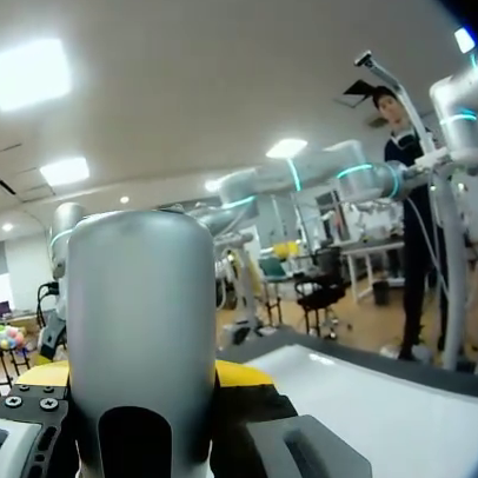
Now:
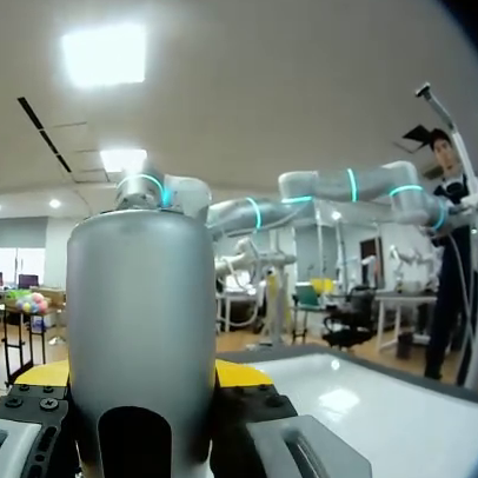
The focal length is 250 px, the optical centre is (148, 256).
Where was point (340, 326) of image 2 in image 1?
[312, 287]
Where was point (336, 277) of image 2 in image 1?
[298, 237]
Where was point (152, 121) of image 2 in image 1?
[85, 128]
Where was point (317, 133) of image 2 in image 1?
[254, 106]
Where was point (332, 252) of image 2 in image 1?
[290, 214]
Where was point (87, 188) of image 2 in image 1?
[35, 206]
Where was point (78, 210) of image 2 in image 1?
[31, 228]
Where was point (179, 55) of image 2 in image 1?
[100, 59]
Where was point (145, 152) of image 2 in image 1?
[84, 159]
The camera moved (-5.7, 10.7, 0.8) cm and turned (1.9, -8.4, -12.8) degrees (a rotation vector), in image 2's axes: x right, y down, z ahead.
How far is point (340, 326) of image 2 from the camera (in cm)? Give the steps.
In image 1: (312, 287)
Lens distortion: too large to triangulate
Depth ≈ 190.8 cm
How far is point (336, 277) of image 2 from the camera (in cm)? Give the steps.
In image 1: (298, 237)
Lens distortion: too large to triangulate
Depth ≈ 394.8 cm
